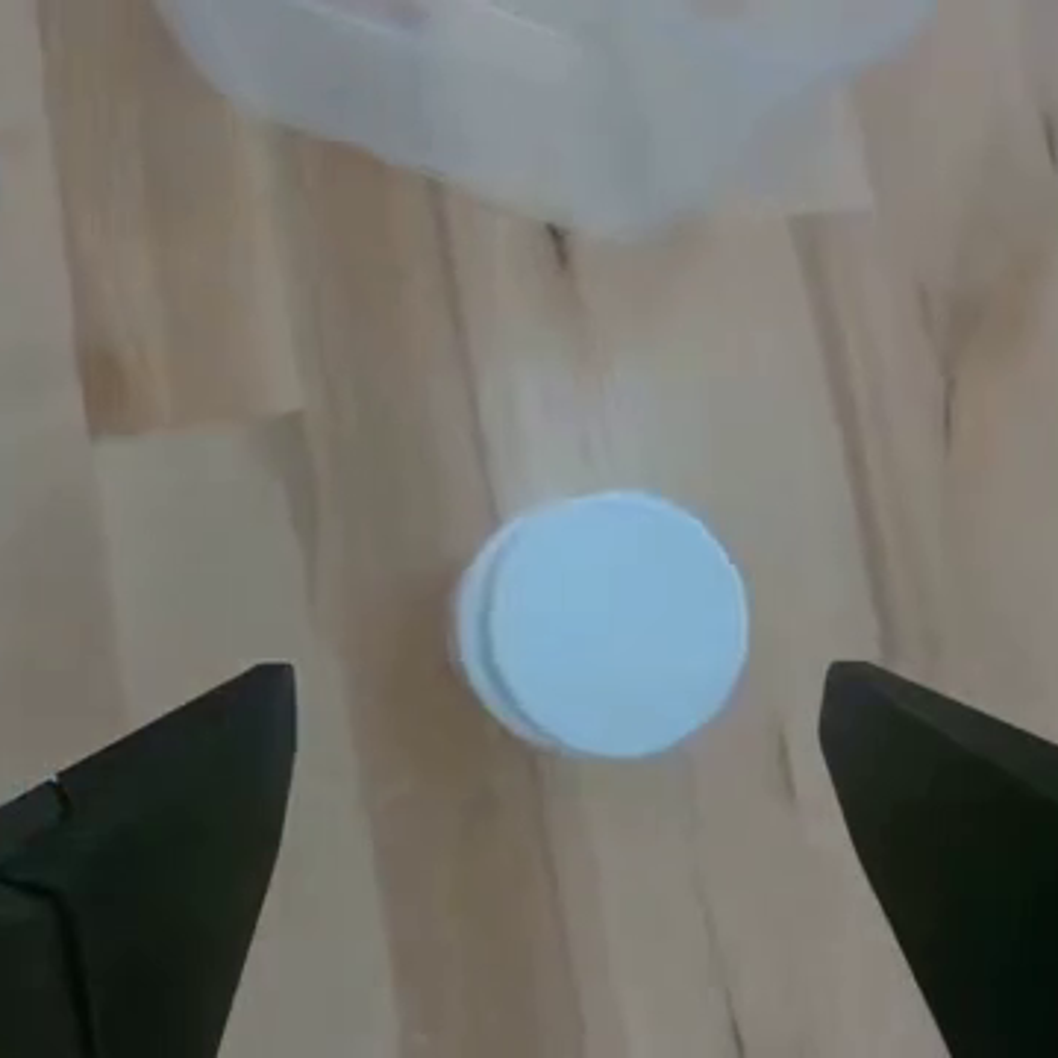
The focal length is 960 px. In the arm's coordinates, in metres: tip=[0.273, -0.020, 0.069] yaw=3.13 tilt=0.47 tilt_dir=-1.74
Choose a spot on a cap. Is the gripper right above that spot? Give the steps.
Cap: pixel (601, 618)
Going straight down, the gripper lands at: (542, 690)
Gap right in the image ≈ 0.008 m
Gap up in the image ≈ 0.009 m
Image right, in the arm's axes = (cos(yaw), sin(yaw)) = (cos(3.13), sin(3.13)) = (-1.000, 0.012)
Image up, in the arm's axes = (-sin(yaw), cos(yaw)) = (-0.012, -1.000)
Move = gap right × image right + gap up × image up = 0.008 × (-1.000, 0.012) + 0.009 × (-0.012, -1.000) = (-0.008, -0.009) m
Goal = tip + move = (0.273, -0.020) + (-0.008, -0.009) = (0.265, -0.029) m
Length of the move = √((-0.008)² + (-0.009)²) = 0.012 m
Lined up (within 0.02 m)? 0.012 < 0.02, so yes
